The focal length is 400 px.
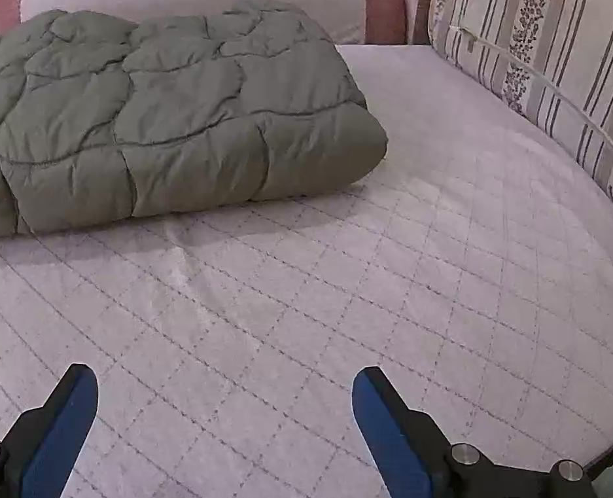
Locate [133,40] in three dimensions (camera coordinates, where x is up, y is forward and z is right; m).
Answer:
(0.238, 0.376, -0.181)

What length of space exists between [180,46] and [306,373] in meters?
0.310

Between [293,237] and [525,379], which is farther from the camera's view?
[293,237]

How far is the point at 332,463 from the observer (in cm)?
19.9

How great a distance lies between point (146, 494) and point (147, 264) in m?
0.166

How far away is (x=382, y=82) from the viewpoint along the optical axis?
1.824ft

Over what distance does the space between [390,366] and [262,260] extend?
0.393 ft

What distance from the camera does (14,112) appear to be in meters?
0.239

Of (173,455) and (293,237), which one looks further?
(293,237)

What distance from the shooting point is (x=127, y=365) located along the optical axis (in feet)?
0.721

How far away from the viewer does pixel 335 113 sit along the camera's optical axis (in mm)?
295

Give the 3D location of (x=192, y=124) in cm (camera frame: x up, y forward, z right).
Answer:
(8.9, 26.7, -7.8)

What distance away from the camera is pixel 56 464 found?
68 mm

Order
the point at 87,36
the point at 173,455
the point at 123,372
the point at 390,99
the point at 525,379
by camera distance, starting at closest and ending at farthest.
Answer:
the point at 173,455 < the point at 123,372 < the point at 525,379 < the point at 87,36 < the point at 390,99

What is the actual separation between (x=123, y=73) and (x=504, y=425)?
39.5 cm

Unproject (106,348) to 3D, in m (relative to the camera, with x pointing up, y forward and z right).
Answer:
(-0.063, 0.225, -0.124)

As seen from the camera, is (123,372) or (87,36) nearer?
(123,372)

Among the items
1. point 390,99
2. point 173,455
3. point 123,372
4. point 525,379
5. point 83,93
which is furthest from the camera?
point 390,99

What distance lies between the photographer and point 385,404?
0.097m

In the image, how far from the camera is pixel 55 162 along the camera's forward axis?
24.1 cm

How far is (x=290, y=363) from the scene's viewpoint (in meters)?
0.237

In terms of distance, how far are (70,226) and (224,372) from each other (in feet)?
0.555

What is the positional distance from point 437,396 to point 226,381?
13.1 cm
